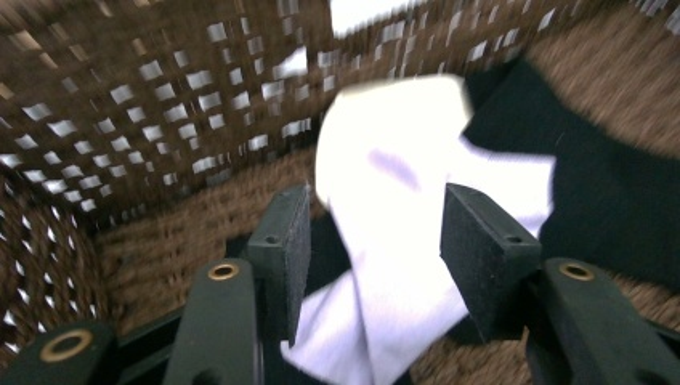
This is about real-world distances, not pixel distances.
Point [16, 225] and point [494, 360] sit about 8 inches from each other.
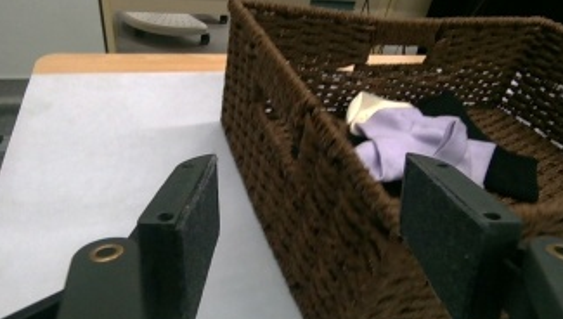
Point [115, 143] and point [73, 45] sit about 50 inches from each other.
